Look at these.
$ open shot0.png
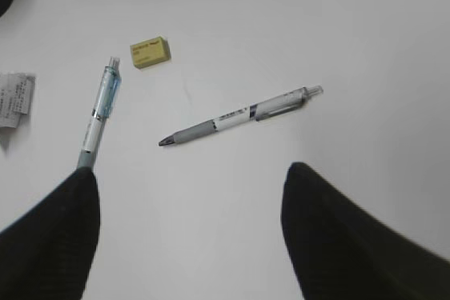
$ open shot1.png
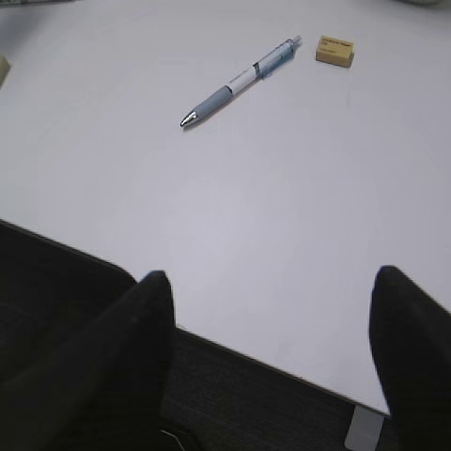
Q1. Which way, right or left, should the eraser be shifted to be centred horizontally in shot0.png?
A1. right

